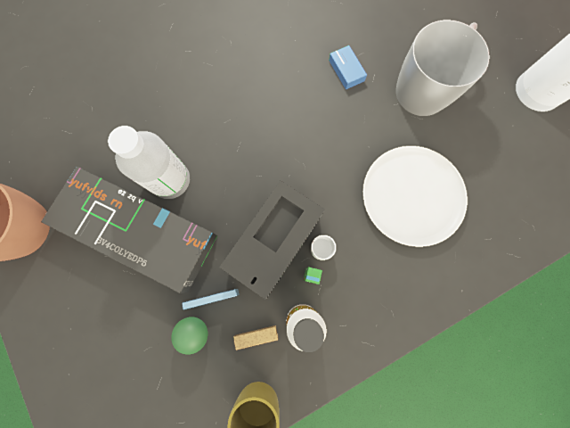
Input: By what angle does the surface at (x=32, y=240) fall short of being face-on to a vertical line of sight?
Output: ~81°
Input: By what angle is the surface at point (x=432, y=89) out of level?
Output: ~89°
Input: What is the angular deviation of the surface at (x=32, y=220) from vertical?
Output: ~5°
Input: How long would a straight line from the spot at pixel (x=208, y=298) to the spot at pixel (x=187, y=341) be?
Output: ~2in
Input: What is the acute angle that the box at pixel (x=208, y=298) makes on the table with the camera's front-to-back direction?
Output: ~75°
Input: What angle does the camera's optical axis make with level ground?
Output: ~79°
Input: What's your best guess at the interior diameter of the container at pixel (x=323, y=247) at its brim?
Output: ~1in
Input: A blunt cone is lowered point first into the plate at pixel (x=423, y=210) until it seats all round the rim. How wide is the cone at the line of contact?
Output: ~5in
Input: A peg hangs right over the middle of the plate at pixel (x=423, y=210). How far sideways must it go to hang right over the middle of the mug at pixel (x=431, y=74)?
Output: ~7in
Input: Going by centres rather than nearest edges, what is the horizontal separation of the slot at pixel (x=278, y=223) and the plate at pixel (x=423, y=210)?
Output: ~8in
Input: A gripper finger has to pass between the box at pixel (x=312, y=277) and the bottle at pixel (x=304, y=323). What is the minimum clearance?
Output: ~1in
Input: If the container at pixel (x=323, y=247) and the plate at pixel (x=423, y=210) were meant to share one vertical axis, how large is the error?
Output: ~6in
